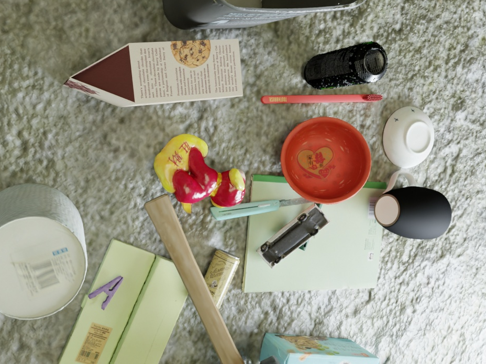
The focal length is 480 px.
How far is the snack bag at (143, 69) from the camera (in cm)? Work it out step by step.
Edge pixels: (64, 84), (241, 71)
True size: about 22.2 cm
Size in the image = sqrt((241 - 64)^2 + (84 - 71)^2) = 177 px
Distance = focal length * true size / size in the image = 480 * 22.2 / 177 = 60.2 cm
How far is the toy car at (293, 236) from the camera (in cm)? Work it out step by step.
Edge pixels: (263, 258), (322, 212)
True size: about 11.3 cm
Size in the image = sqrt((322 - 263)^2 + (258 - 212)^2) = 75 px
Distance = focal length * true size / size in the image = 480 * 11.3 / 75 = 72.3 cm
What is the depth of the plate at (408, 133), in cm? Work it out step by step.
Edge pixels: (407, 106), (407, 168)
True size: about 10.4 cm
Size in the image = 168 - 106 = 62 px
Distance = focal length * true size / size in the image = 480 * 10.4 / 62 = 80.5 cm
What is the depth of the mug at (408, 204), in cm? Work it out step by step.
Edge pixels: (383, 192), (445, 231)
True size: about 11.9 cm
Size in the image = sqrt((445 - 383)^2 + (231 - 192)^2) = 73 px
Distance = focal length * true size / size in the image = 480 * 11.9 / 73 = 78.2 cm
